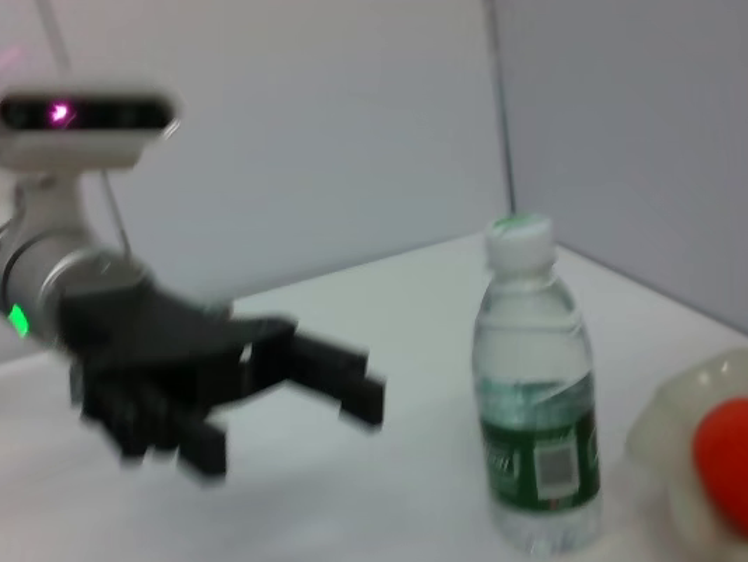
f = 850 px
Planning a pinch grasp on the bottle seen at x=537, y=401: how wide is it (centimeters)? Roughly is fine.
About 6 centimeters across.
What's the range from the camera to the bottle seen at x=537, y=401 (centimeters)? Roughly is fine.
41 centimeters from the camera.
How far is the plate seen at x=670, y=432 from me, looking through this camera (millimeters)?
I'd estimate 456 millimeters.
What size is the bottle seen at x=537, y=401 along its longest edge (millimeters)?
It measures roughly 178 millimeters.
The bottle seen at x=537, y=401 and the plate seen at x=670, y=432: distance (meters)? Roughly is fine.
approx 0.10 meters
